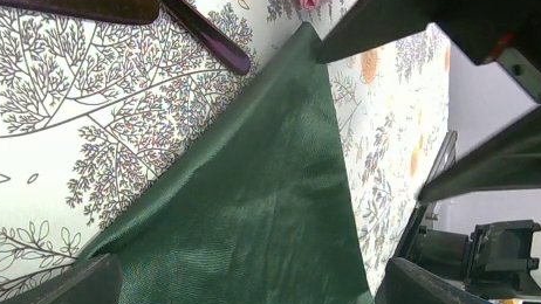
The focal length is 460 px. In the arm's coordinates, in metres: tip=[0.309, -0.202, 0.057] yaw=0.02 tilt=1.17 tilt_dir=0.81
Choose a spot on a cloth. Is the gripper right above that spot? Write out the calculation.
Cloth: at (244, 295)
Going straight down, the gripper lands at: (155, 249)
Offset right in the image ≈ 0.063 m
Offset up in the image ≈ -0.037 m
Image right, in the arm's axes = (cos(yaw), sin(yaw)) = (cos(0.02), sin(0.02)) = (1.000, 0.020)
Image up, in the arm's axes = (-sin(yaw), cos(yaw)) = (-0.020, 1.000)
Move = offset right × image right + offset up × image up = 0.063 × (1.000, 0.020) + (-0.037) × (-0.020, 1.000) = (0.064, -0.036) m
Target = tip + move = (0.309, -0.202) + (0.064, -0.036) = (0.373, -0.238) m
Distance to move = √(0.064² + (-0.036)²) = 0.073 m
Lined up (within 0.02 m)? 0.073 ≥ 0.02, so no
